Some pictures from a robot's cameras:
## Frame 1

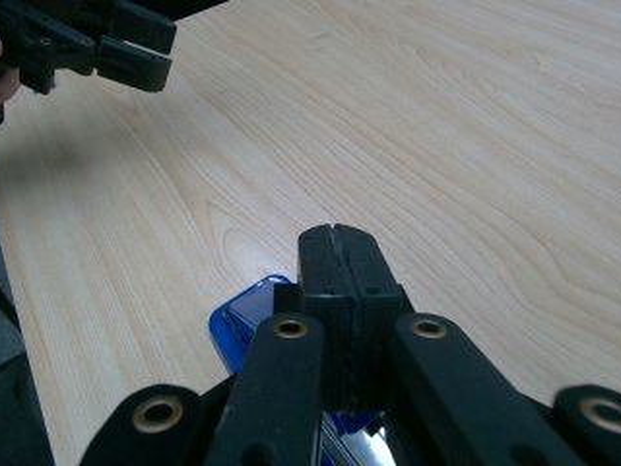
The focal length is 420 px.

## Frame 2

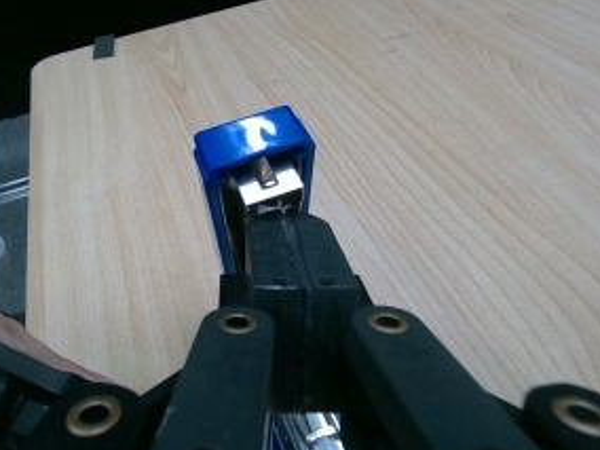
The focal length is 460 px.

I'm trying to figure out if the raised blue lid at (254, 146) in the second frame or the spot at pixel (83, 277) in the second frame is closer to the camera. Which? The raised blue lid at (254, 146) in the second frame is in front.
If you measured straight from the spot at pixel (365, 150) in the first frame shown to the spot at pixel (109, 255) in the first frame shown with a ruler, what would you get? Roughly 0.183 metres.
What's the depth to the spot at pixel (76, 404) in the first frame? The camera is 0.200 metres from the spot at pixel (76, 404) in the first frame.
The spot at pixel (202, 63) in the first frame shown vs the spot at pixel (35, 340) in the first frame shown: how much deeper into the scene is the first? Close to 0.175 metres.
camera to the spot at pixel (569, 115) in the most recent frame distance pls It's roughly 0.315 metres from the lens.
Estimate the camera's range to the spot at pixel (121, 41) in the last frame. Roughly 0.442 metres.
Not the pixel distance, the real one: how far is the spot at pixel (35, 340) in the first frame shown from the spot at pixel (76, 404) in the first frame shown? Around 0.050 metres, point to point.
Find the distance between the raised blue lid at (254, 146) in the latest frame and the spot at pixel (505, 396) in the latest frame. Roughly 0.151 metres in a straight line.
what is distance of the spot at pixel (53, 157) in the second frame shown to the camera Close to 0.314 metres.
